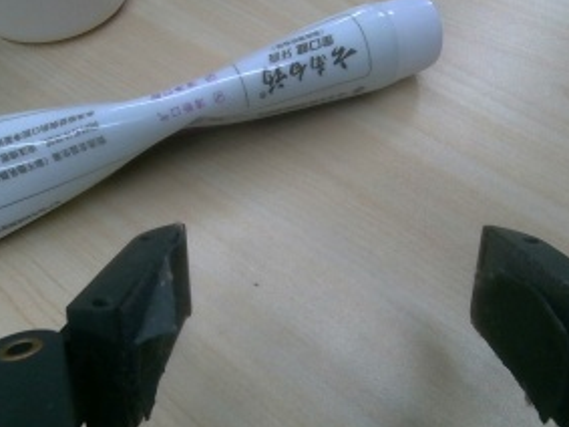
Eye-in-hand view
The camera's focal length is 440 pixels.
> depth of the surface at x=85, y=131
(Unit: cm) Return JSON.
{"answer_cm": 12.5}
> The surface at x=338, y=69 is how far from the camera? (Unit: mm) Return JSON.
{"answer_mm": 145}
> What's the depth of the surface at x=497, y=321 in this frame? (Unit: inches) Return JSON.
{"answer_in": 3.2}
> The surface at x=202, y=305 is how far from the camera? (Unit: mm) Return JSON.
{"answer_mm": 129}
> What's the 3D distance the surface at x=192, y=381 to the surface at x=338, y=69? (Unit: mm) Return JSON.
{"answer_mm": 106}
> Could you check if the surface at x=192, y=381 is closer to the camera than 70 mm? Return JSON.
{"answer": false}
